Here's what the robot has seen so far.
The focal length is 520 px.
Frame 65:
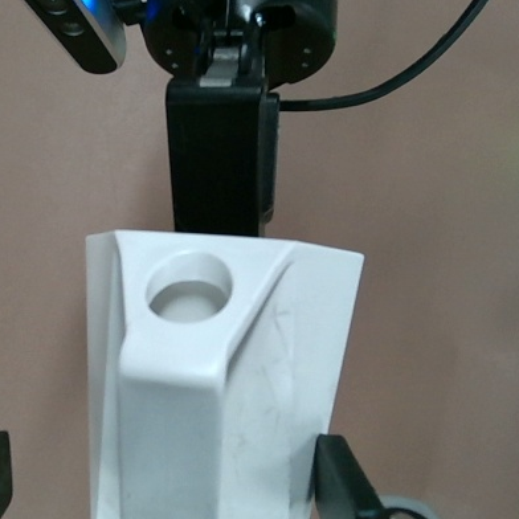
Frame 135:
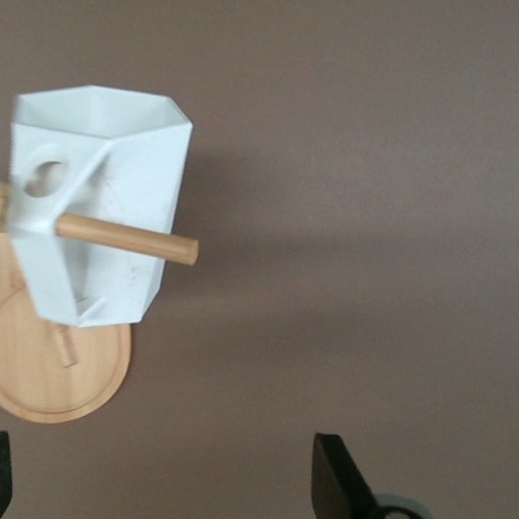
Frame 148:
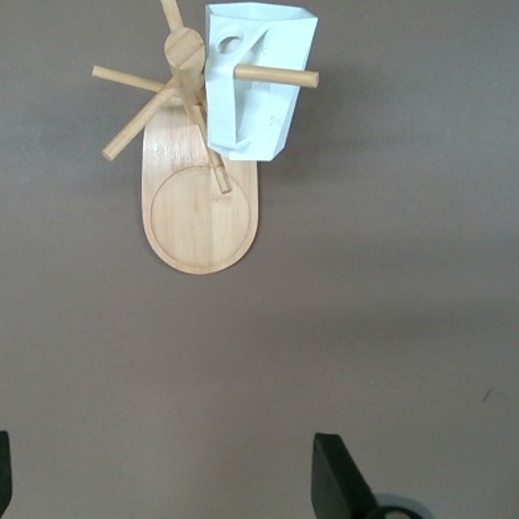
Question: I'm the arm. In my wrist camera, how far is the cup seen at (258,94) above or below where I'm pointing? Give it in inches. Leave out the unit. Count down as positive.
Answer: -6.8

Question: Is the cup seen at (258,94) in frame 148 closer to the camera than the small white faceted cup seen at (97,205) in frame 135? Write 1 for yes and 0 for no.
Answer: 0

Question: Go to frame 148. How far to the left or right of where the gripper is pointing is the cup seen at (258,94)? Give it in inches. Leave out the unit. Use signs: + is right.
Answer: 2.3

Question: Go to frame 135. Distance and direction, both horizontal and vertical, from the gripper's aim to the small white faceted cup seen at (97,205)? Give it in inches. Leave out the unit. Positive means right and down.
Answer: -1.2, -3.3

